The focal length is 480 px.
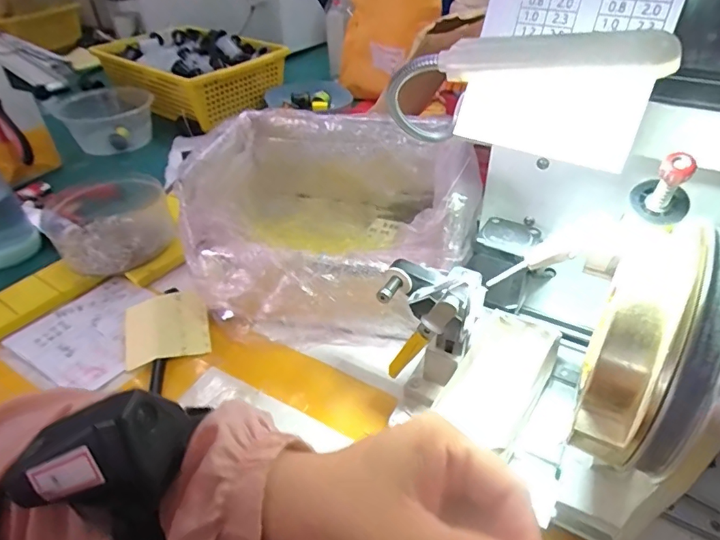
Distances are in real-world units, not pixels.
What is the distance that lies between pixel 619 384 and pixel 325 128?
1.250 feet

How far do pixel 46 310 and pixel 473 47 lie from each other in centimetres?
51.2

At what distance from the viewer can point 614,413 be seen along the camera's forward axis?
0.203 metres

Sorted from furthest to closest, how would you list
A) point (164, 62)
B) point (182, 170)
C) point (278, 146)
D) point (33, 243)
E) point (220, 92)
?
1. point (164, 62)
2. point (220, 92)
3. point (33, 243)
4. point (278, 146)
5. point (182, 170)

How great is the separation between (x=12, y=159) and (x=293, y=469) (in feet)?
2.908

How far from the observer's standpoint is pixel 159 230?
21.78 inches

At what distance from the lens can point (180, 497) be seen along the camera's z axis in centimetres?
19.3

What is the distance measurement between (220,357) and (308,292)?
110mm

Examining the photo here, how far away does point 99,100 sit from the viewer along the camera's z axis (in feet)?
3.501

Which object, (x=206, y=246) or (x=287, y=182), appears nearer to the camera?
(x=206, y=246)

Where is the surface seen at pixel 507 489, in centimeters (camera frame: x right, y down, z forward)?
(5.7, 8.5, 18.6)

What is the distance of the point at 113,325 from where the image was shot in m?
0.491

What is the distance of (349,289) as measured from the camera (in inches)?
15.81

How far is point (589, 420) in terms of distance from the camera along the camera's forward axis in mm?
207

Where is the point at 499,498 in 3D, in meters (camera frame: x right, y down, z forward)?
(0.054, 0.088, 0.186)

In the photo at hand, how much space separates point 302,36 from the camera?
146.2 cm

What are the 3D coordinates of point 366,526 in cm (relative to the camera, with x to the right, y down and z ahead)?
(0.2, 9.3, 17.5)

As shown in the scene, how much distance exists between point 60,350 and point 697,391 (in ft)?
1.684

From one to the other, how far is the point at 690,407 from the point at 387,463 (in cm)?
11.4

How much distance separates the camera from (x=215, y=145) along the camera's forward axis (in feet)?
1.495

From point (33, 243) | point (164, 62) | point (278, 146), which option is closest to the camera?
point (278, 146)

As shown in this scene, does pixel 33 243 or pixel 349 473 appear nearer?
pixel 349 473

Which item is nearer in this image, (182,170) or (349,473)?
(349,473)
